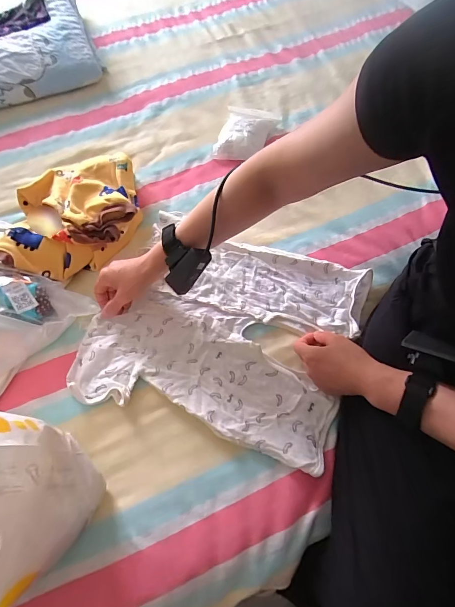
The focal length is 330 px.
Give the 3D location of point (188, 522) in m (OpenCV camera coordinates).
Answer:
(-0.048, 0.273, 0.446)

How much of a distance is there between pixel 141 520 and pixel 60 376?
23.8cm

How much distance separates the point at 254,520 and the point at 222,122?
76.5 cm

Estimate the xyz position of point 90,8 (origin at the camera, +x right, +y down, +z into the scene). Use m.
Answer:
(-0.448, -0.962, 1.021)

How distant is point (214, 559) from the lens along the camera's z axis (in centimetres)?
43.6

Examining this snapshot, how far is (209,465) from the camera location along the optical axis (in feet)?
1.54

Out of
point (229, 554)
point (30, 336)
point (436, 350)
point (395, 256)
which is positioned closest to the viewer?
point (436, 350)

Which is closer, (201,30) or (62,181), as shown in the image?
(62,181)

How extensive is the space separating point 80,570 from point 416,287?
536 mm

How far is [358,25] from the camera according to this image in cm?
87.4

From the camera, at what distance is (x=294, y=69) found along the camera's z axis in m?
0.80

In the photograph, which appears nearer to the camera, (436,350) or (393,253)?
(436,350)

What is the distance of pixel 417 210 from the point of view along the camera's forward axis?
1.994 ft

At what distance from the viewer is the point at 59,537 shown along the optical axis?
1.206ft

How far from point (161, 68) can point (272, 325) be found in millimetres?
771

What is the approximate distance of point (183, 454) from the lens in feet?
1.56

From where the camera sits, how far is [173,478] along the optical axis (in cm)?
46.5

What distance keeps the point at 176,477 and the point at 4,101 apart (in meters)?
0.90

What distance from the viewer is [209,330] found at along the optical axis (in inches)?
20.68

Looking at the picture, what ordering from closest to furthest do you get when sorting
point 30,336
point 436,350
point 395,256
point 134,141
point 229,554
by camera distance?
point 436,350
point 229,554
point 30,336
point 395,256
point 134,141

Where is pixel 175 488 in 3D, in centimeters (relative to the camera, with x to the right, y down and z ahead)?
(-6.7, 23.9, 46.0)

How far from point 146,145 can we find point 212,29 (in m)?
0.49

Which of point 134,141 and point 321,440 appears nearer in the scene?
point 321,440
